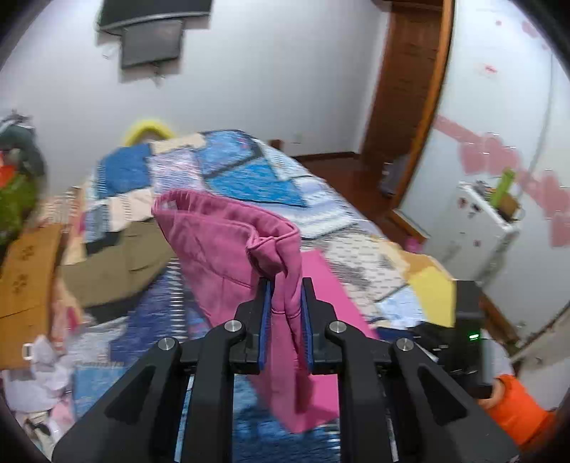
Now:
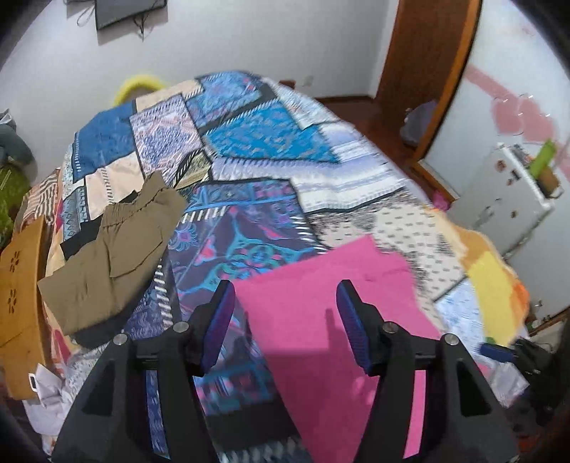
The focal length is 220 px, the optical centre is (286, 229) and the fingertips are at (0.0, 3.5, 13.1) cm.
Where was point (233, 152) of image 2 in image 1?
[228, 195]
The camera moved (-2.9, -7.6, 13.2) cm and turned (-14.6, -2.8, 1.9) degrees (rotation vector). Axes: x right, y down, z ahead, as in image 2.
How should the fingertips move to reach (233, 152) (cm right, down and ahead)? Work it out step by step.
Same point in image 1: (228, 195)
Lens distortion: too large to triangulate
Estimated depth ≈ 32.4 cm
Right of the camera ≈ -8.3 cm
Down from the camera ≈ -12.1 cm
Offset = (right, down, depth) − fingertips = (-8.3, -12.1, 32.4) − (0.0, 3.5, 13.1) = (-8.3, -15.6, 19.3) cm
Between the fingers? no
